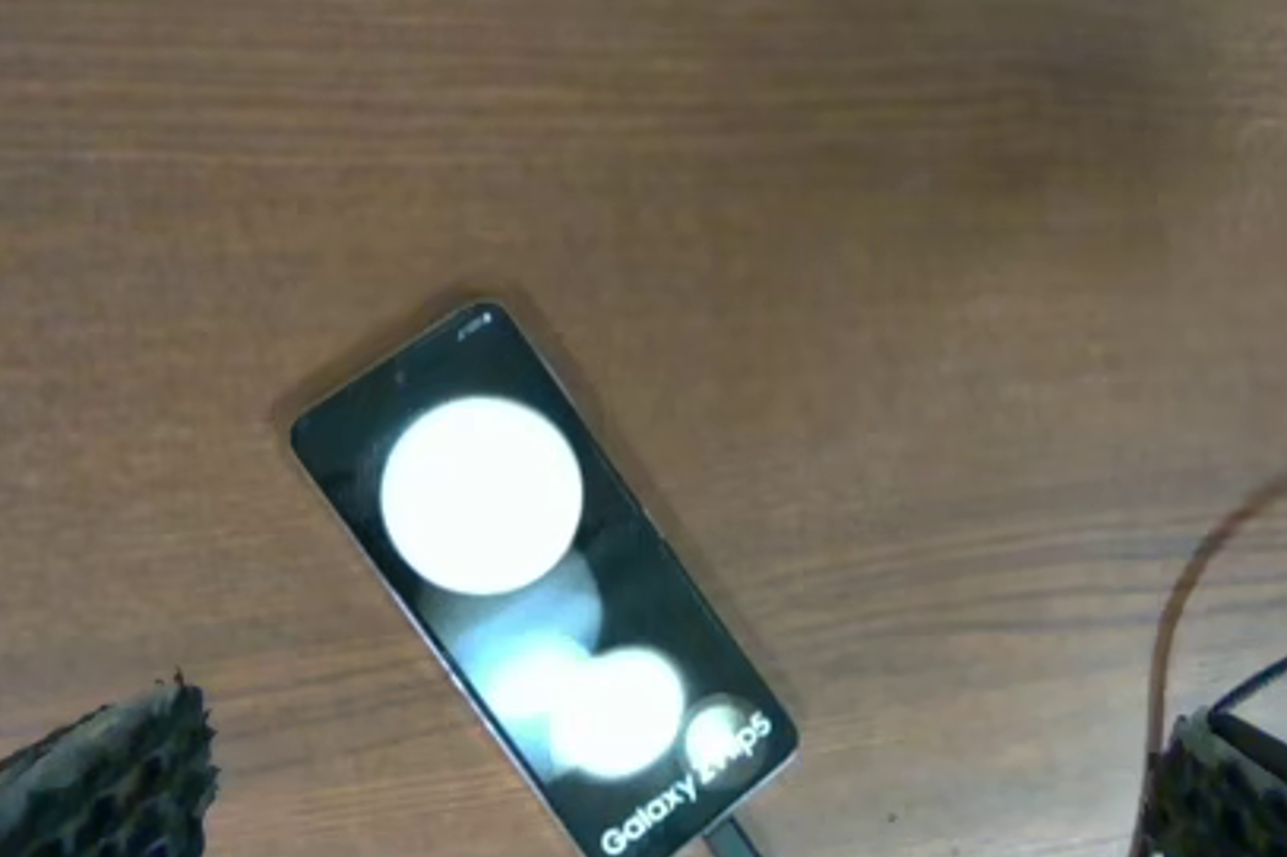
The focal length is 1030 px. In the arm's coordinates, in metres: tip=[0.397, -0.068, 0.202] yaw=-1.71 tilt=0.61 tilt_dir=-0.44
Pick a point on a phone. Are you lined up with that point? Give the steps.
Phone: pixel (535, 586)
Where the gripper would land if lowered straight down: (551, 601)
Offset right in the image ≈ -0.005 m
Offset up in the image ≈ 0.004 m
Image right, in the arm's axes = (cos(yaw), sin(yaw)) = (cos(-1.71), sin(-1.71)) = (-0.139, -0.990)
Image up, in the arm's axes = (-sin(yaw), cos(yaw)) = (0.990, -0.139)
Move = offset right * image right + offset up * image up = -0.005 * (-0.139, -0.990) + 0.004 * (0.990, -0.139) = (0.005, 0.004) m
New position = tip + move = (0.397, -0.068) + (0.005, 0.004) = (0.402, -0.064) m
Length of the move = sqrt(0.005^2 + 0.004^2) = 0.006 m
Lined up (within 0.02 m)? 0.006 < 0.02, so yes
